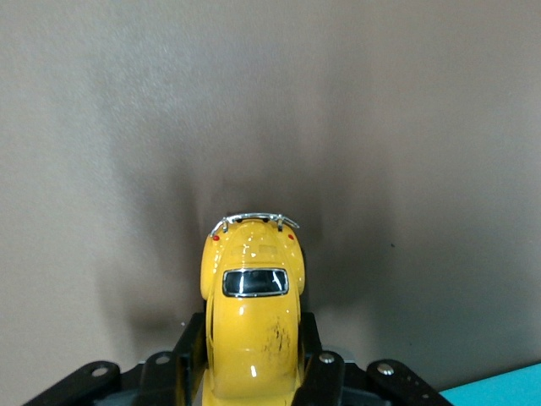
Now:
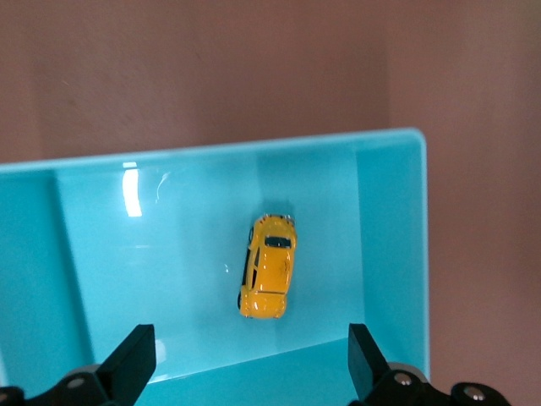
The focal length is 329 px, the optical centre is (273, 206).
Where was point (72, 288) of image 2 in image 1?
out of view
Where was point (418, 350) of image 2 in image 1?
out of view
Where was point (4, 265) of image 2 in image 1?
out of view
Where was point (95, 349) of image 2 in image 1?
out of view
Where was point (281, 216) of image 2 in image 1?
out of view
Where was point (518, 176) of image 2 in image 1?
out of view
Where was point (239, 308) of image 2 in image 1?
out of view
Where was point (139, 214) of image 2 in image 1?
out of view
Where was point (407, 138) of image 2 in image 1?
out of view
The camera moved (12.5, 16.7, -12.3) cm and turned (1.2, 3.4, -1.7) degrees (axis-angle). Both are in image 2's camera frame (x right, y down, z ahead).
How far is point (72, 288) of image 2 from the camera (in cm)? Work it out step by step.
Same point in image 1: out of view, so can't triangulate
Depth: about 29.9 cm
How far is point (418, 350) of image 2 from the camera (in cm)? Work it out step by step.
Same point in image 1: out of view, so can't triangulate
Depth: about 29.0 cm
